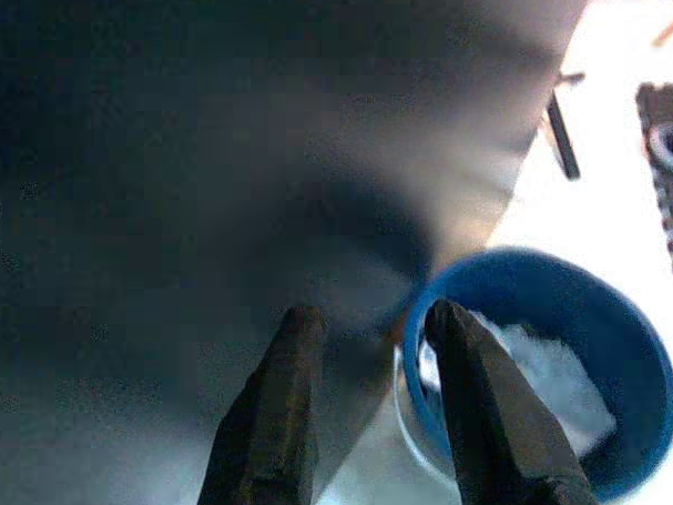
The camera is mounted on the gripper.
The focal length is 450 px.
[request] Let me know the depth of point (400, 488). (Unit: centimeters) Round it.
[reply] ~63 cm
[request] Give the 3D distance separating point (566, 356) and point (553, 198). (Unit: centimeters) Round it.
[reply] ~38 cm
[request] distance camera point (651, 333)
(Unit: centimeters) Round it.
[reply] ~50 cm
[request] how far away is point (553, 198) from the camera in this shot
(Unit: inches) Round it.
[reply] ~34 in
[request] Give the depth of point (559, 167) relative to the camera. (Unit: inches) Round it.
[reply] ~36 in
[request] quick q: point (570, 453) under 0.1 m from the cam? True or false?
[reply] true
